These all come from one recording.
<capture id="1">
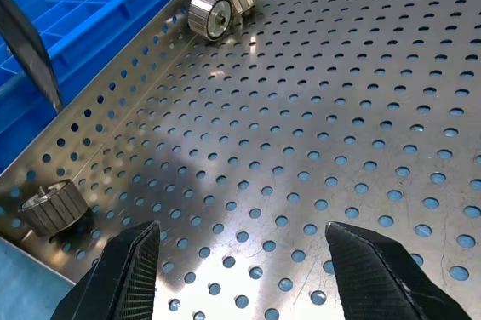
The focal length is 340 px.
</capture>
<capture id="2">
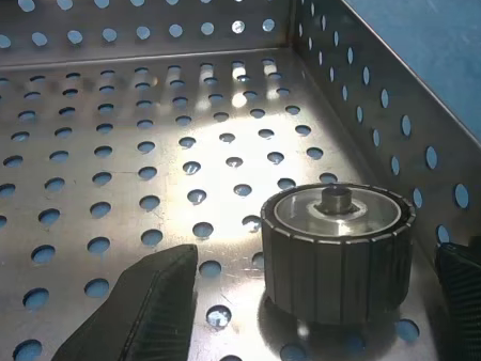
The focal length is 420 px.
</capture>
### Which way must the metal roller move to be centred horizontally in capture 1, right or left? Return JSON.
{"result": "right"}

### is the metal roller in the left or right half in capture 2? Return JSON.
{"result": "right"}

